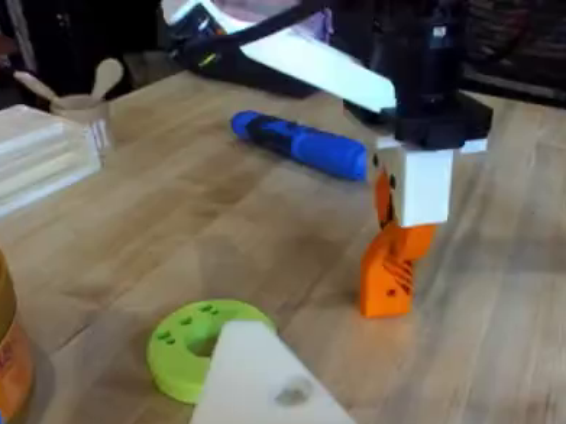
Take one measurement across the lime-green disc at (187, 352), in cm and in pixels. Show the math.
True size ≈ 8.4 cm
Endpoints: (155, 383), (240, 302)
Size in pixels = √((240 − 155)² + (383 − 302)²) = 117 px
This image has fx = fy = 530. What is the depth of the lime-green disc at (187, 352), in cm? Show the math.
Distance = focal length × true size ÷ size in pixels = 530 × 8.4 ÷ 117 = 38.1 cm
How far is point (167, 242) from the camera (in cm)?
49.7
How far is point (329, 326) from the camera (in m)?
0.417
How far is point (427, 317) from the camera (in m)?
0.434
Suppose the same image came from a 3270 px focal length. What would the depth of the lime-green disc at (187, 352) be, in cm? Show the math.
Distance = focal length × true size ÷ size in pixels = 3270 × 8.4 ÷ 117 = 234.8 cm
